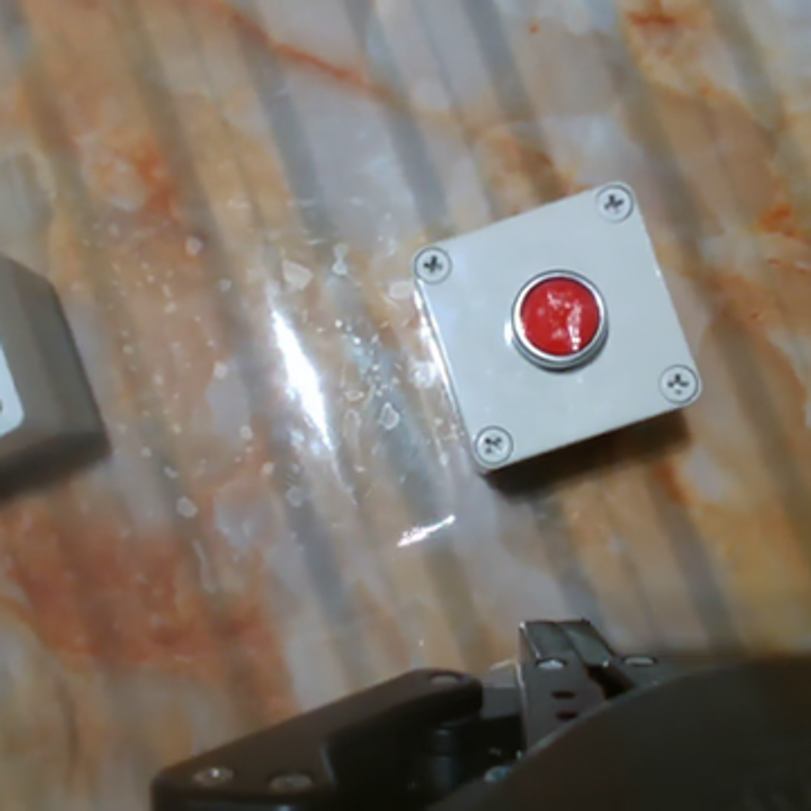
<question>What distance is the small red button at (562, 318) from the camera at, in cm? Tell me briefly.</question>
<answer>30.6 centimeters, roughly.</answer>
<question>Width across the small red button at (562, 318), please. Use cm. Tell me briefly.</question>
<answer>Roughly 2.5 centimeters.</answer>
